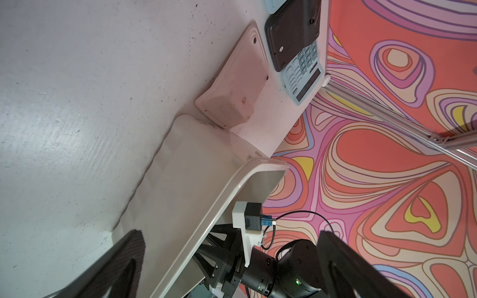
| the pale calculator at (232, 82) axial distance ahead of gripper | 20.0 centimetres |
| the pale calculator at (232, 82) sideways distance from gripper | left 1.1 centimetres |
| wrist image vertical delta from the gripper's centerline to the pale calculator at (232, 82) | up 5.6 centimetres |
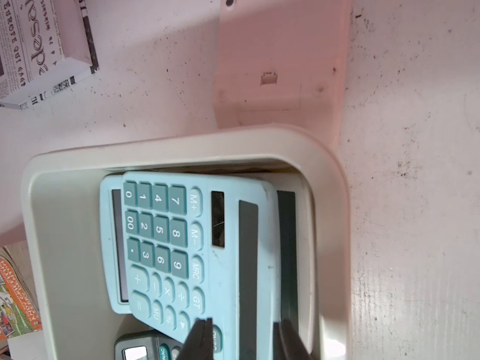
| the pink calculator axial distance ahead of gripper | 18.1 centimetres |
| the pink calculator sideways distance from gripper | right 2.9 centimetres |
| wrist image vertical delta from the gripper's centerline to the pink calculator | up 9.6 centimetres |
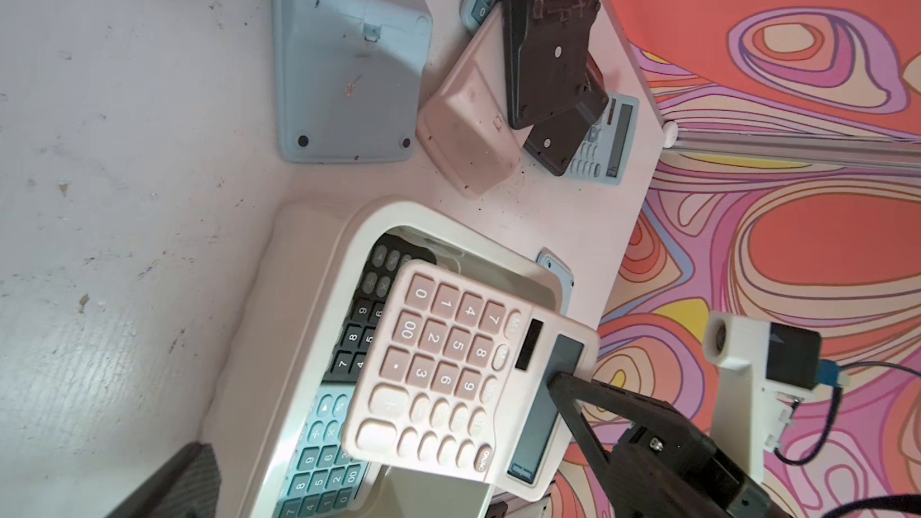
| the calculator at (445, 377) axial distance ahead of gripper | 11.5 centimetres |
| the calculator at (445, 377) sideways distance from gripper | right 0.8 centimetres |
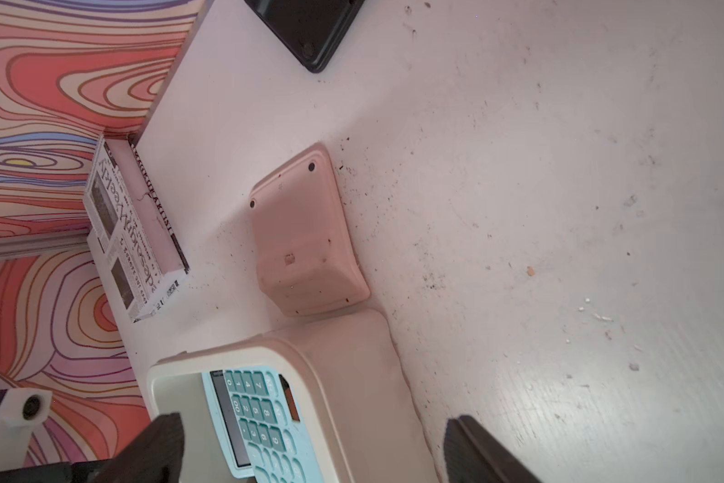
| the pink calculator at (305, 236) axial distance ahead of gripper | 21.5 centimetres |
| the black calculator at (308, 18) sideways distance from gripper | left 1.2 centimetres |
